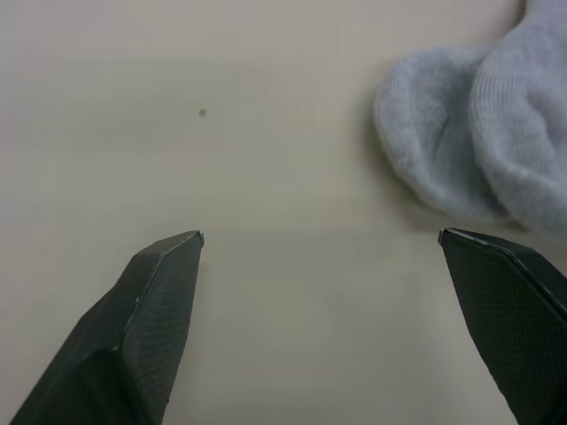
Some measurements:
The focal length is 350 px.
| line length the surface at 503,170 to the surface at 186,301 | 3.8 in |
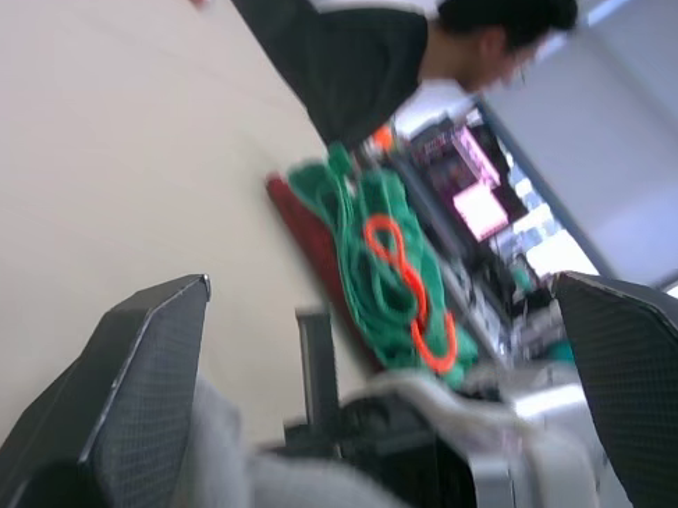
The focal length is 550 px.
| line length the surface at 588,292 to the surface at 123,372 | 2.9 in |
